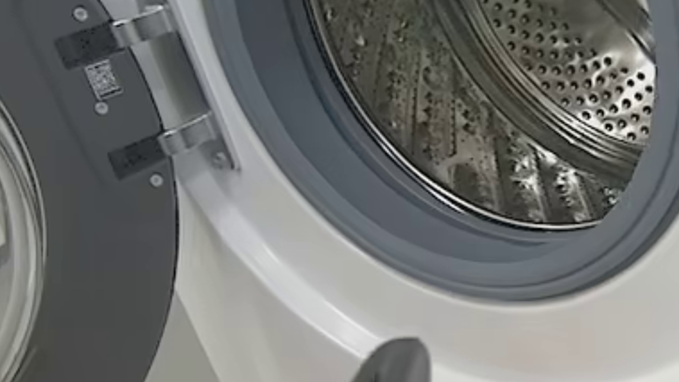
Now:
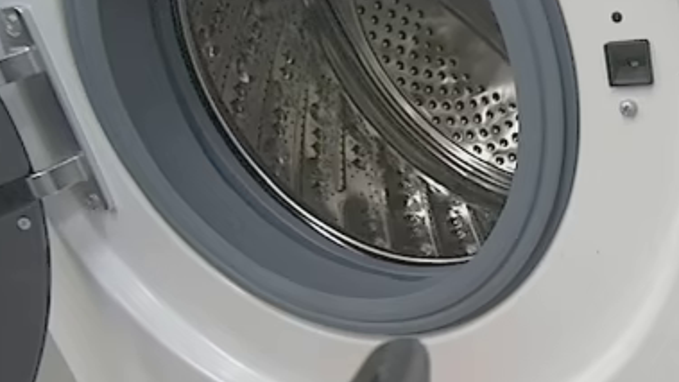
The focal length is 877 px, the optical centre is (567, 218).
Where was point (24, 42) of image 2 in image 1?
[157, 0]
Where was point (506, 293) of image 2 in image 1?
[631, 259]
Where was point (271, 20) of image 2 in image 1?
out of view
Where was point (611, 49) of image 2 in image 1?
out of view
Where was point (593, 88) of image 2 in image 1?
out of view
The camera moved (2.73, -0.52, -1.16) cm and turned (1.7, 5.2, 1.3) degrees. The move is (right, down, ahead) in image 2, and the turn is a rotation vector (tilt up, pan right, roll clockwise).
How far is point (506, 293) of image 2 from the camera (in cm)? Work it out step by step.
Same point in image 1: (631, 259)
Lens distortion: small
With the camera's turn undone = (631, 259) rotated by (-1.7, -5.2, -1.3) degrees = (553, 284)
Disparity in x = 553 - 506 = 47 px
Pixels from centre = 553 - 567 = -14 px
Depth = (focal length * move right - pixels from centre * move ahead) / disparity = (877 * 2.73 - (-14) * (-1.16)) / 47 = (2394.21 - 16.24) / 47 = 2377.97 / 47 = 50.6 cm
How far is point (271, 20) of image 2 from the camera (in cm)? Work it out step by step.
Same point in image 1: out of view, so can't triangulate
Estimated depth: about 72.1 cm
